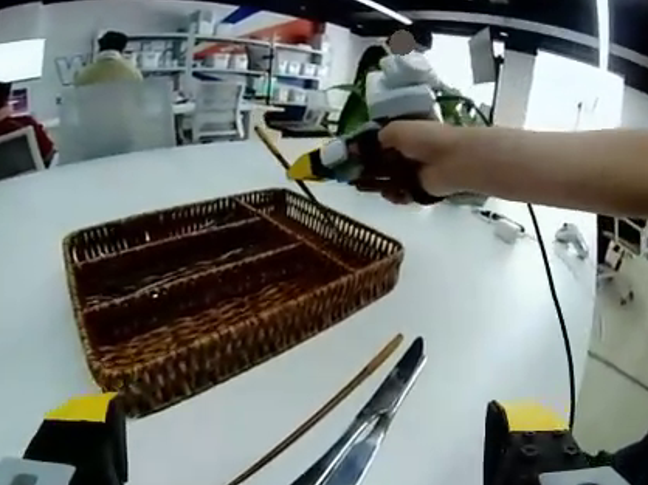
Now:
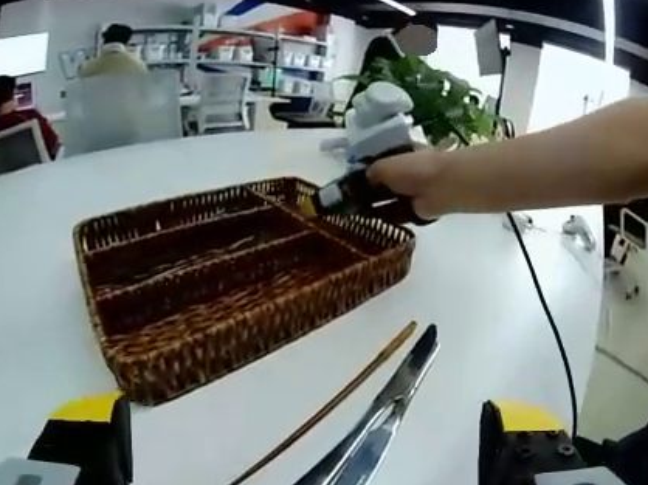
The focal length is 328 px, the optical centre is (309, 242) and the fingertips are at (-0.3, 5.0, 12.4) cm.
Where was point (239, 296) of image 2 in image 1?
[226, 308]
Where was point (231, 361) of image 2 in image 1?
[216, 374]
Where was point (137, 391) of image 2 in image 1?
[122, 402]
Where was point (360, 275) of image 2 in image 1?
[345, 288]
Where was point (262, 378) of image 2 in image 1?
[245, 392]
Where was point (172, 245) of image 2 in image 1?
[161, 257]
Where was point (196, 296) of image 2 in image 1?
[182, 309]
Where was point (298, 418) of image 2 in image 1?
[280, 433]
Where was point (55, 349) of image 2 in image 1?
[43, 360]
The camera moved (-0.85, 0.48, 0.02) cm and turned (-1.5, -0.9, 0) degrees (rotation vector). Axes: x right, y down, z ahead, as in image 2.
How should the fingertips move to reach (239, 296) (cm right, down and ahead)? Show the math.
In image 1: (226, 308)
Lens distortion: small
With the camera's turn undone = (226, 308) rotated by (1.5, 0.9, 0) degrees = (232, 299)
Parallax in x = 232 - 239 = -7 px, too small to triangulate
Estimated depth ≈ 31.3 cm
Right of the camera ≈ -6.9 cm
Down from the camera ≈ 5.3 cm
Offset = (right, down, depth) - fingertips = (-6.9, 5.3, 31.3) - (-0.3, 5.0, 12.4) = (-6.6, 0.3, 18.9) cm
If I closed now, would that point be between the fingertips? no
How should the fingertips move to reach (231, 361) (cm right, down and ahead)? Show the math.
In image 1: (216, 374)
Lens distortion: too large to triangulate
Estimated depth ≈ 23.3 cm
Right of the camera ≈ -5.9 cm
Down from the camera ≈ 9.0 cm
Offset = (right, down, depth) - fingertips = (-5.9, 9.0, 23.3) - (-0.3, 5.0, 12.4) = (-5.6, 4.0, 10.9) cm
If I closed now, would that point be between the fingertips? no
